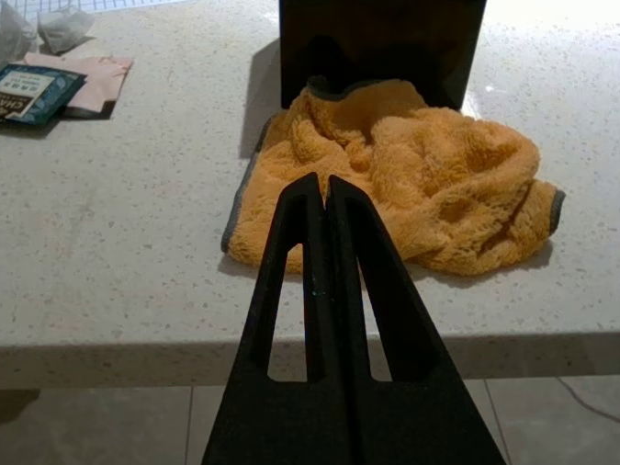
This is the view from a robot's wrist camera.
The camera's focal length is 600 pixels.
[INFO] the spot at (16, 33) observed depth: 19.1 inches
[INFO] the spot at (37, 316) depth from viewpoint: 11.6 inches
[INFO] nearest to cam (the spot at (607, 51)|the spot at (585, 424)): The spot at (607, 51)
[INFO] the spot at (607, 51) to the spot at (165, 447) straight line: 37.5 inches
